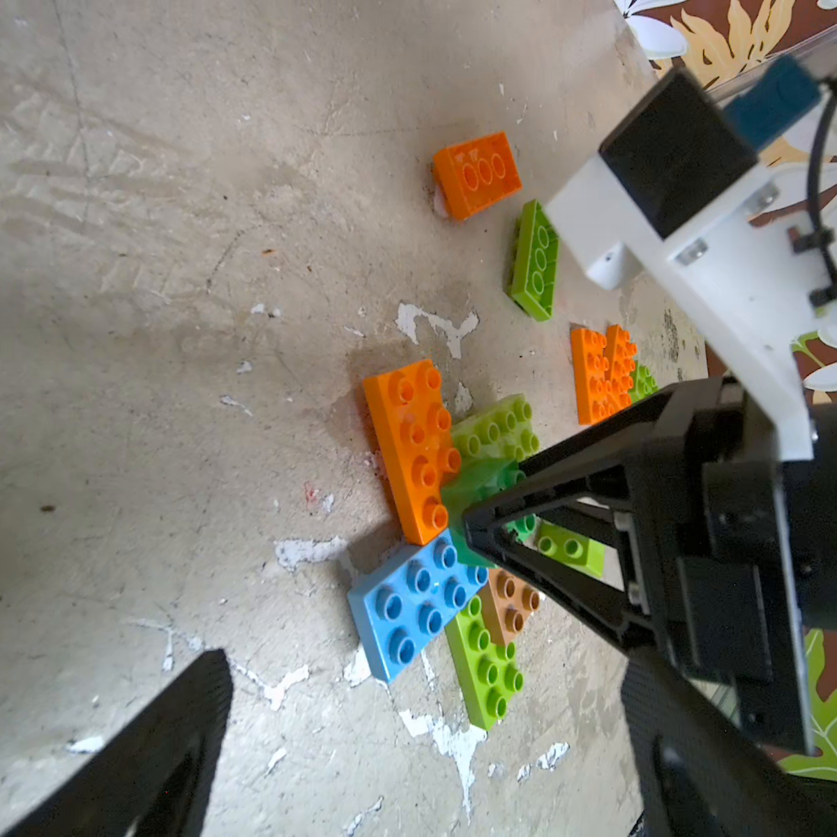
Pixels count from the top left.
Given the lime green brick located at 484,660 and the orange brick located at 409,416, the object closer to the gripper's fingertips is the orange brick.
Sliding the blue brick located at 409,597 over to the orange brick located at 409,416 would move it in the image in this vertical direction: up.
